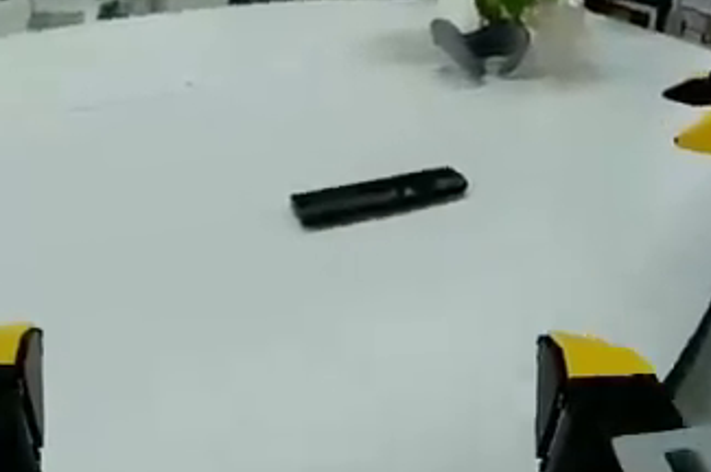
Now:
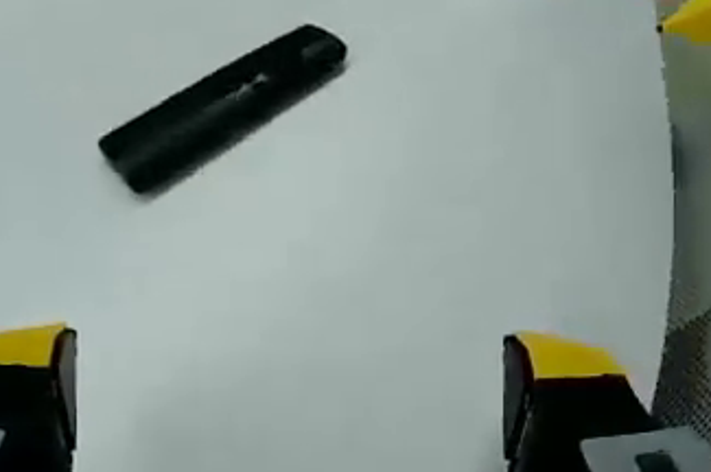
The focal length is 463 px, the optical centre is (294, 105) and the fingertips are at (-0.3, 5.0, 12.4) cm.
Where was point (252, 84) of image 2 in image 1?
[399, 192]
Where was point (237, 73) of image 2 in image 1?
[386, 183]
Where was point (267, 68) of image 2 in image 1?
[412, 186]
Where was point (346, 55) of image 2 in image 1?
[466, 190]
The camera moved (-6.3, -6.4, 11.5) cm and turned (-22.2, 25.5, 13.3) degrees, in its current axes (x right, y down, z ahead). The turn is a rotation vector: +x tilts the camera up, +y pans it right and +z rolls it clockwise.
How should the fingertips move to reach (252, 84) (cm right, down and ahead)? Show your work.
In image 1: (399, 192)
Lens distortion: small
Corrected for the turn = (399, 192) rotated by (22.2, -25.5, -13.3) degrees = (184, 7)
Shift in y = 7 − 84 = -77 px
Pixels from centre = 7 − 105 = -98 px
Depth = (focal length × move down − pixels from centre × move ahead) ÷ shift = (463 × (-6.4) − (-98) × 11.5) ÷ (-77) = (-2963.2 − (-1127)) ÷ (-77) = -1836.2 ÷ (-77) = 23.8 cm
Right of the camera = (x − centre x) × depth ÷ focal length = (252 − 294) × 23.8 ÷ 463 = -2.2 cm
Down from the camera = (y − centre y) × depth ÷ focal length = (84 − 105) × 23.8 ÷ 463 = -1.1 cm
From the fingertips = (right, down, depth) − fingertips = (-2.2, -1.1, 23.8) − (-0.3, 5.0, 12.4) = (-1.9, -6.1, 11.4) cm
Between the fingers? no
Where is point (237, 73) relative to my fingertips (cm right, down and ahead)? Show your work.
In image 1: (386, 183)
Lens distortion: small
Corrected for the turn = (386, 183) rotated by (22.2, -25.5, -13.3) degrees = (169, 1)
Shift in y = 1 − 73 = -72 px
Pixels from centre = 1 − 105 = -104 px
Depth = (focal length × move down − pixels from centre × move ahead) ÷ shift = (463 × (-6.4) − (-104) × 11.5) ÷ (-72) = (-2963.2 − (-1196)) ÷ (-72) = -1767.2 ÷ (-72) = 24.5 cm
Right of the camera = (x − centre x) × depth ÷ focal length = (237 − 294) × 24.5 ÷ 463 = -3.0 cm
Down from the camera = (y − centre y) × depth ÷ focal length = (73 − 105) × 24.5 ÷ 463 = -1.7 cm
From the fingertips = (right, down, depth) − fingertips = (-3.0, -1.7, 24.5) − (-0.3, 5.0, 12.4) = (-2.7, -6.7, 12.1) cm
Between the fingers? no
